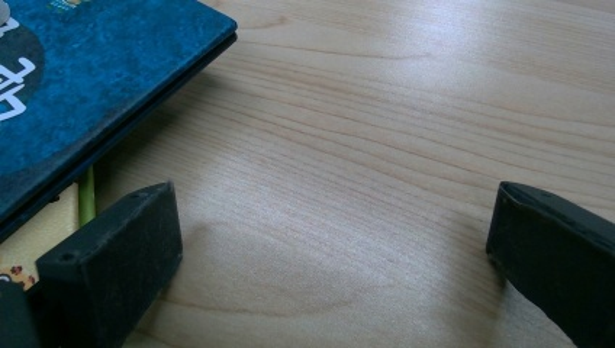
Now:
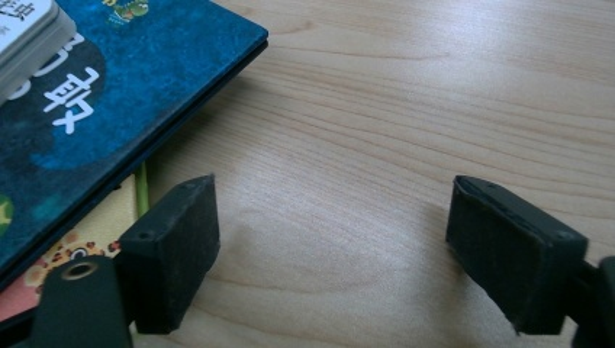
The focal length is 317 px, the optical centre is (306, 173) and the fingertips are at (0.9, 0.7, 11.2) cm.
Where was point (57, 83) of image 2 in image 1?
out of view
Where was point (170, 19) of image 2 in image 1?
[124, 6]
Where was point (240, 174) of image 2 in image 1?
[205, 182]
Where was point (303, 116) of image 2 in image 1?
[277, 118]
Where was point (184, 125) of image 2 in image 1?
[140, 126]
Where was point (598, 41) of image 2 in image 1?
[574, 45]
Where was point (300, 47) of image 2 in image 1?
[274, 43]
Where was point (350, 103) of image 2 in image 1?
[327, 104]
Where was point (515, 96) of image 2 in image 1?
[497, 99]
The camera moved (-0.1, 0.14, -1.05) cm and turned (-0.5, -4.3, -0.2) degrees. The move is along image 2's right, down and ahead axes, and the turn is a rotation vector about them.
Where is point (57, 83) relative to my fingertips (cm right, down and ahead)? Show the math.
Same point in image 1: out of view, so can't triangulate
Estimated depth ~ 10.7 cm
Right of the camera = (x - centre x) * depth / focal length = (57 - 306) * 10.7 / 317 = -8.4 cm
Down from the camera = (y - centre y) * depth / focal length = (83 - 173) * 10.7 / 317 = -3.0 cm
From the fingertips = (right, down, depth) - fingertips = (-8.4, -3.0, 10.7) - (0.9, 0.7, 11.2) = (-9.3, -3.7, -0.5) cm
Between the fingers? no
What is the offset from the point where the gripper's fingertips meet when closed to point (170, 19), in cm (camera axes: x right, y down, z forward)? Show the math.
Same point in image 1: (124, 6)
Lens distortion: small
Corrected for the turn = (124, 6) rotated by (0.5, 4.3, 0.2) degrees = (154, 8)
Parallax in x = 154 - 170 = -16 px
Pixels from centre = 154 - 306 = -152 px
Depth = (focal length * move right - pixels from centre * move ahead) / parallax = (317 * (-0.1) - (-152) * (-1.05)) / (-16) = (-31.7 - 159.6) / (-16) = -191.3 / (-16) = 12.0 cm
Right of the camera = (x - centre x) * depth / focal length = (170 - 306) * 12.0 / 317 = -5.1 cm
Down from the camera = (y - centre y) * depth / focal length = (19 - 173) * 12.0 / 317 = -5.8 cm
From the fingertips = (right, down, depth) - fingertips = (-5.1, -5.8, 12.0) - (0.9, 0.7, 11.2) = (-6.0, -6.5, 0.8) cm
Between the fingers? no
